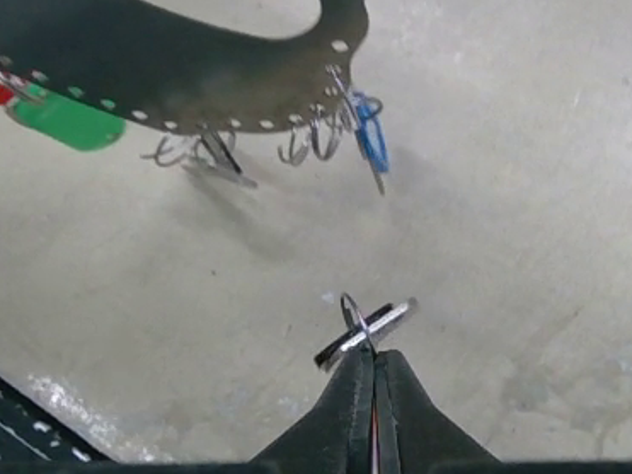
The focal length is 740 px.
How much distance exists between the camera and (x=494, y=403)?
26.1cm

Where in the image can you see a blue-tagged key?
[373, 133]

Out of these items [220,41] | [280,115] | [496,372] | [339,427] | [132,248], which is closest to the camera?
[339,427]

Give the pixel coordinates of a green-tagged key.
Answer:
(67, 123)

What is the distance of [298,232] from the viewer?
290mm

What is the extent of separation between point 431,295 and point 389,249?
0.02 m

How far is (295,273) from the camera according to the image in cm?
28.7

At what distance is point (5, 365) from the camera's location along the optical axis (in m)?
0.31

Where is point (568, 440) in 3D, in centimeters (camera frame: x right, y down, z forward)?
(8.8, 7.1, 25.2)

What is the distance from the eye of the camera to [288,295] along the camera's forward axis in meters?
0.29

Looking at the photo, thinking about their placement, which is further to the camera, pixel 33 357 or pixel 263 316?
pixel 33 357

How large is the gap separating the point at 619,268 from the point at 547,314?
31 millimetres

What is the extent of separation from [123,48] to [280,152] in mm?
112

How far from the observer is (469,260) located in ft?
0.89

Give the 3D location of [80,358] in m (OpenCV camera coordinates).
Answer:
(-0.092, 0.048, 0.302)

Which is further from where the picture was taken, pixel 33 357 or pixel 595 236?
pixel 33 357

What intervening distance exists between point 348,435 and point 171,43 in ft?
0.42

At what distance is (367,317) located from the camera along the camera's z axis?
10.89 inches

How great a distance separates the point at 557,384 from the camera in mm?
257
